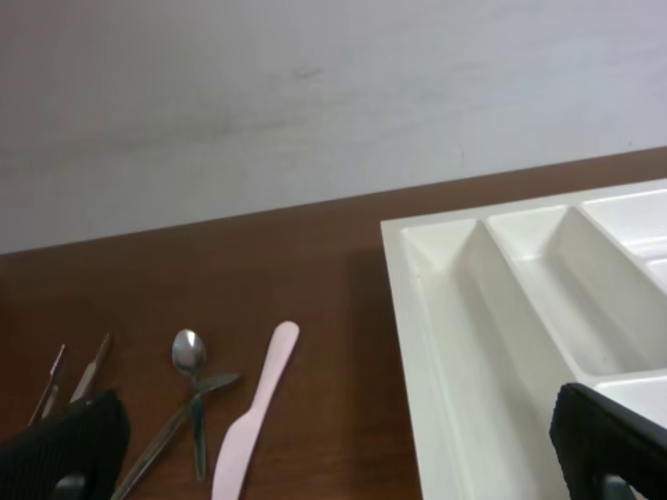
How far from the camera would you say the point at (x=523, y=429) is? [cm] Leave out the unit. 27.8
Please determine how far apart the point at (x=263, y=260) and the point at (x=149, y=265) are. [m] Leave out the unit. 0.147
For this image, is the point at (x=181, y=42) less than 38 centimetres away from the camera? nope
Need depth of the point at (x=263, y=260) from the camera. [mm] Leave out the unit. 512
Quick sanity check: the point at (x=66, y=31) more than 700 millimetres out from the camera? nope
